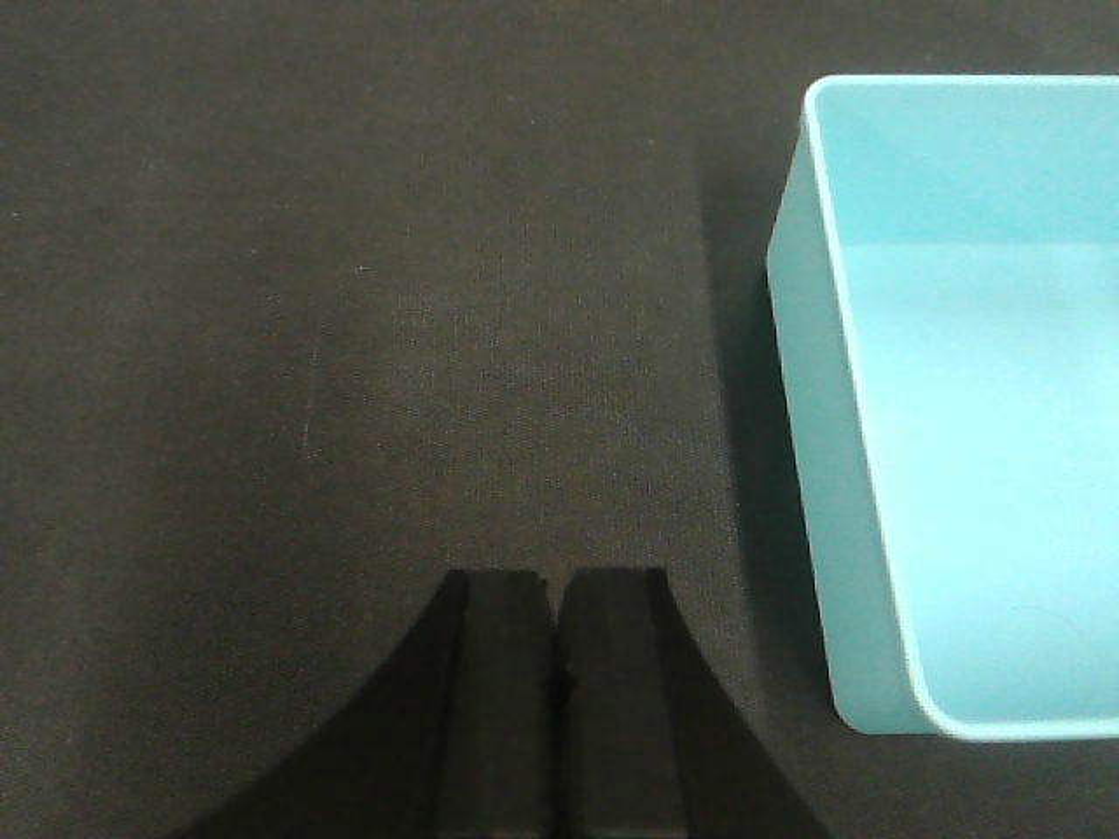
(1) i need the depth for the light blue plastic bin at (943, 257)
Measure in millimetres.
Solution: The camera is 420 mm from the light blue plastic bin at (943, 257).
